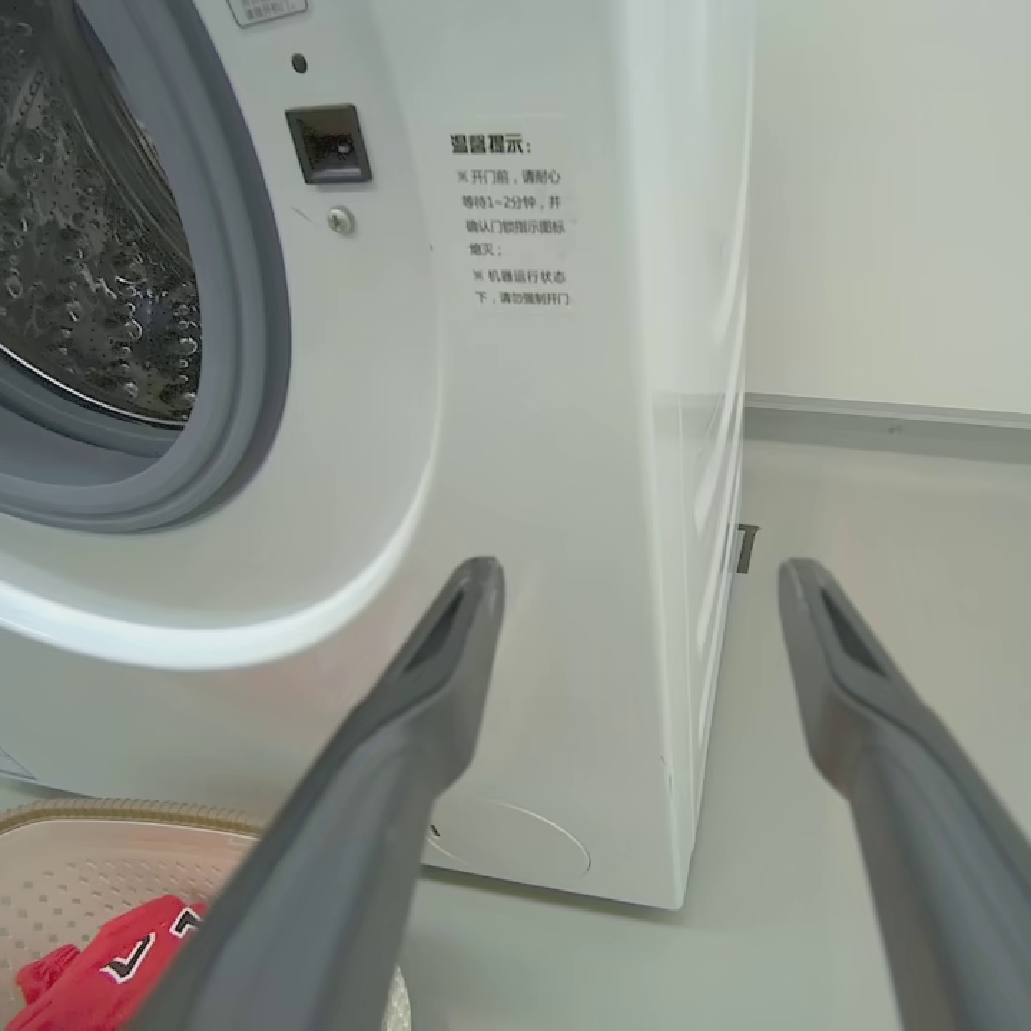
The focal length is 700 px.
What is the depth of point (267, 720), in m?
0.392
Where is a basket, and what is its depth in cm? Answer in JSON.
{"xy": [75, 861], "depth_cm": 41.7}
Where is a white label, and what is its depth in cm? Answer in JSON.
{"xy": [507, 202], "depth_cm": 19.0}
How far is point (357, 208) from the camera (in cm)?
21.7
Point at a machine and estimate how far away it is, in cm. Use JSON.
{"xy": [221, 295], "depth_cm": 24.3}
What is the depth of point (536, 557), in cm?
27.2
